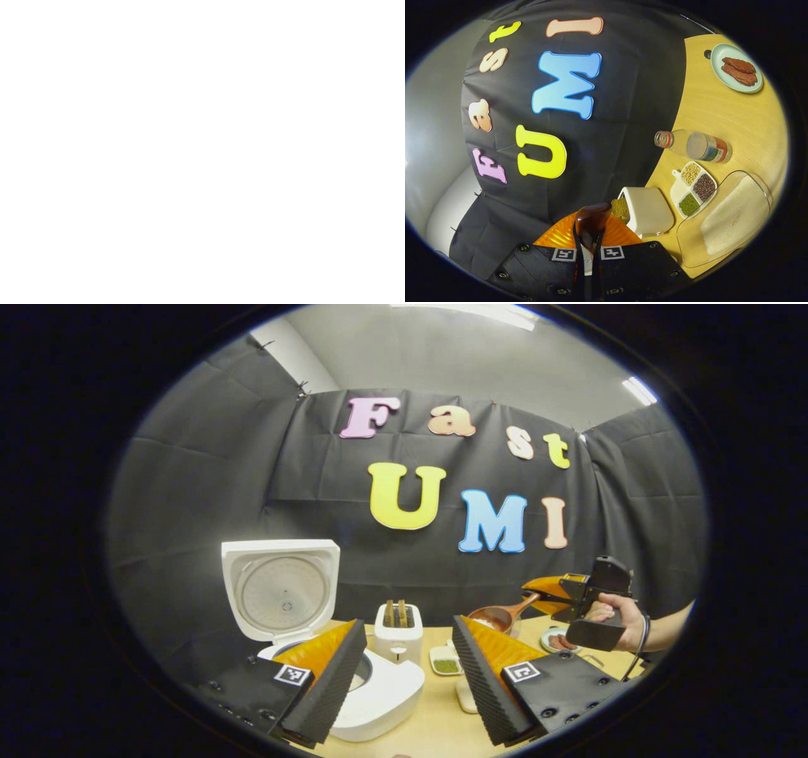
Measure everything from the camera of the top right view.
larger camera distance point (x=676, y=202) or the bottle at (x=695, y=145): point (x=676, y=202)
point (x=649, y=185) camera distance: 64.8 centimeters
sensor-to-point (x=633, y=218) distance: 35.0 centimeters
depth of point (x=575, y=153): 66.3 centimeters
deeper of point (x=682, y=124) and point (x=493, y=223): point (x=493, y=223)
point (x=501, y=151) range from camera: 66.5 centimeters
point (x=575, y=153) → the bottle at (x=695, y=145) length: 55.1 centimeters
